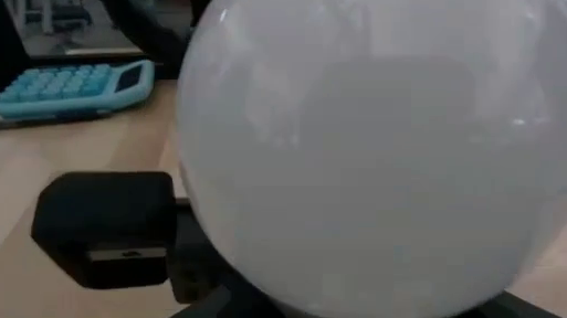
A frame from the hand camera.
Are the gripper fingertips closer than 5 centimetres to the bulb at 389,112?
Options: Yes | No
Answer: No
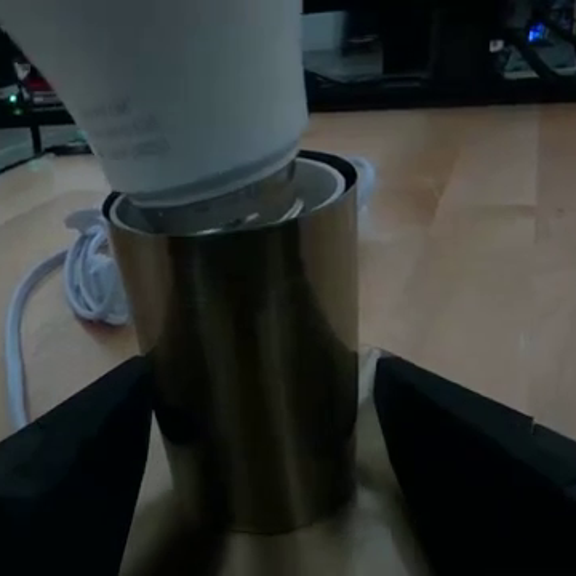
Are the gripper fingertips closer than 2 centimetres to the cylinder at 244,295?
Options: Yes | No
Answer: No
